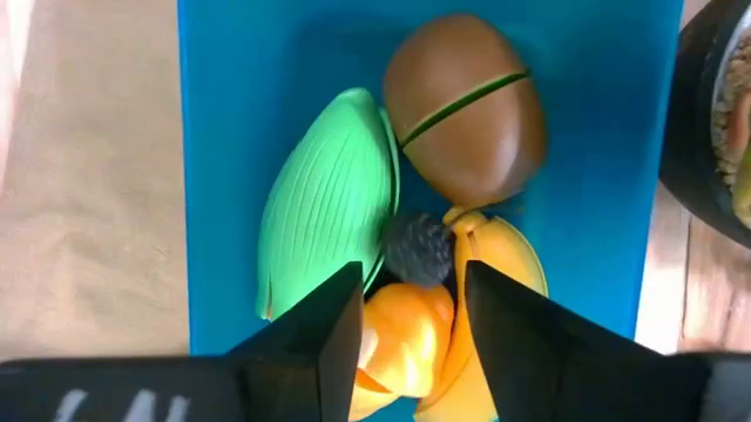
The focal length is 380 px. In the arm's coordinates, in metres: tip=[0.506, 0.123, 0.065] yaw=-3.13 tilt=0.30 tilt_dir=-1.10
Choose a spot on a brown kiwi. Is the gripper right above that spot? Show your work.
Brown kiwi: pixel (466, 122)
Where the gripper would land: (423, 258)
Error right in the image: about 0.014 m
Error up in the image: about 0.046 m
Image right, in the arm's axes = (cos(yaw), sin(yaw)) = (cos(-3.13), sin(-3.13)) = (-1.000, -0.012)
Image up, in the arm's axes = (-sin(yaw), cos(yaw)) = (0.012, -1.000)
Move = error right * image right + error up * image up = 0.014 * (-1.000, -0.012) + 0.046 * (0.012, -1.000) = (-0.013, -0.046) m
New position = tip + move = (0.506, 0.123) + (-0.013, -0.046) = (0.493, 0.077) m
Distance to move = sqrt((-0.013)^2 + (-0.046)^2) = 0.048 m
Lined up (within 0.02 m)? 0.048 >= 0.02, so no
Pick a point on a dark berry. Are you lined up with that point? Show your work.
Dark berry: pixel (419, 249)
Where the gripper would land: (423, 258)
Error right in the image: about -0.001 m
Error up in the image: about 0.004 m
Image right, in the arm's axes = (cos(yaw), sin(yaw)) = (cos(-3.13), sin(-3.13)) = (-1.000, -0.012)
Image up, in the arm's axes = (-sin(yaw), cos(yaw)) = (0.012, -1.000)
Move = error right * image right + error up * image up = -0.001 * (-1.000, -0.012) + 0.004 * (0.012, -1.000) = (0.001, -0.004) m
New position = tip + move = (0.506, 0.123) + (0.001, -0.004) = (0.507, 0.119) m
Distance to move = sqrt(0.001^2 + (-0.004)^2) = 0.004 m
Lined up (within 0.02 m)? 0.004 < 0.02, so yes
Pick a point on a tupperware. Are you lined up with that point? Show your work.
Tupperware: pixel (212, 141)
Where the gripper would land: (423, 258)
Error right in the image: about -0.098 m
Error up in the image: about 0.045 m
Image right, in the arm's axes = (cos(yaw), sin(yaw)) = (cos(-3.13), sin(-3.13)) = (-1.000, -0.012)
Image up, in the arm's axes = (-sin(yaw), cos(yaw)) = (0.012, -1.000)
Move = error right * image right + error up * image up = -0.098 * (-1.000, -0.012) + 0.045 * (0.012, -1.000) = (0.099, -0.044) m
New position = tip + move = (0.506, 0.123) + (0.099, -0.044) = (0.605, 0.079) m
Distance to move = sqrt(0.099^2 + (-0.044)^2) = 0.108 m
Lined up (within 0.02 m)? 0.108 >= 0.02, so no
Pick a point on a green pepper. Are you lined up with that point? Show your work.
Green pepper: pixel (330, 204)
Where the gripper would land: (423, 258)
Error right in the image: about -0.031 m
Error up in the image: about 0.019 m
Image right, in the arm's axes = (cos(yaw), sin(yaw)) = (cos(-3.13), sin(-3.13)) = (-1.000, -0.012)
Image up, in the arm's axes = (-sin(yaw), cos(yaw)) = (0.012, -1.000)
Move = error right * image right + error up * image up = -0.031 * (-1.000, -0.012) + 0.019 * (0.012, -1.000) = (0.031, -0.019) m
New position = tip + move = (0.506, 0.123) + (0.031, -0.019) = (0.537, 0.104) m
Distance to move = sqrt(0.031^2 + (-0.019)^2) = 0.036 m
Lined up (within 0.02 m)? 0.036 >= 0.02, so no
